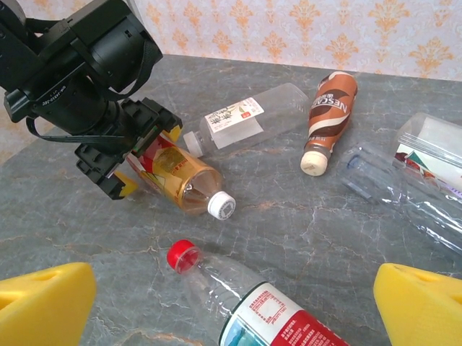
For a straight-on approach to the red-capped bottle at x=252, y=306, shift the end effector 14 millimetres to the right and 119 millimetres down.
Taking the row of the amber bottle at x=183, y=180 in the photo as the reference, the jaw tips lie below it.
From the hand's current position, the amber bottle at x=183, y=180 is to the left.
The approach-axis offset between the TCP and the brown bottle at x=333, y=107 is 306 millimetres.
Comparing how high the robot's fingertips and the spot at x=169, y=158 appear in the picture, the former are lower.
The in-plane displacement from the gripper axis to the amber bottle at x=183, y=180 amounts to 59 millimetres to the left and 83 millimetres down.
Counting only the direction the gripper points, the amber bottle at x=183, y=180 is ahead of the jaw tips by 224 millimetres.
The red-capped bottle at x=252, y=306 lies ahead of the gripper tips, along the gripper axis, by 82 millimetres.
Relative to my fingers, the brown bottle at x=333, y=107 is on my right.
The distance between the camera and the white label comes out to 412 millimetres.
